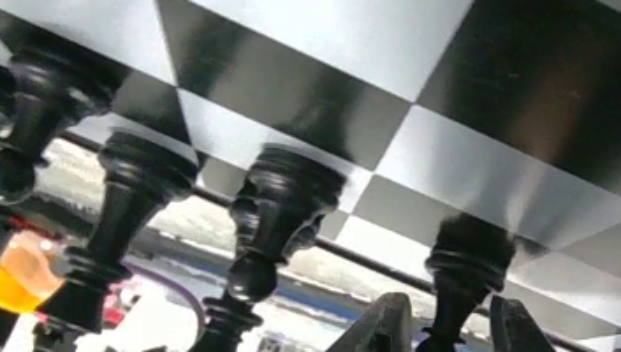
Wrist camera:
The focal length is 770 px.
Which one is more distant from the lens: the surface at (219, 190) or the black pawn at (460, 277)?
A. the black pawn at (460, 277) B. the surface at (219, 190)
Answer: B
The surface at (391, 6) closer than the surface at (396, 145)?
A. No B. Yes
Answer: B
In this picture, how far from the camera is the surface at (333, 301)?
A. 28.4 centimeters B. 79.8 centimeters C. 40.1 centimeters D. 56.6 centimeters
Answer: C
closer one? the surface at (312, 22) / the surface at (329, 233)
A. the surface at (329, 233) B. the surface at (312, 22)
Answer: B
